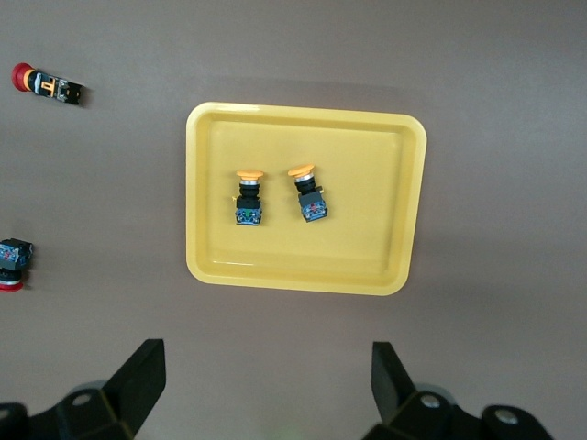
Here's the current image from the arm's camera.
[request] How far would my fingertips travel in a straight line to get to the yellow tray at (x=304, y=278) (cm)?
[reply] 38.4
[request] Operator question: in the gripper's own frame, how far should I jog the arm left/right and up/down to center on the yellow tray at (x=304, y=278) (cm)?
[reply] 2.7 to the right / 7.2 down
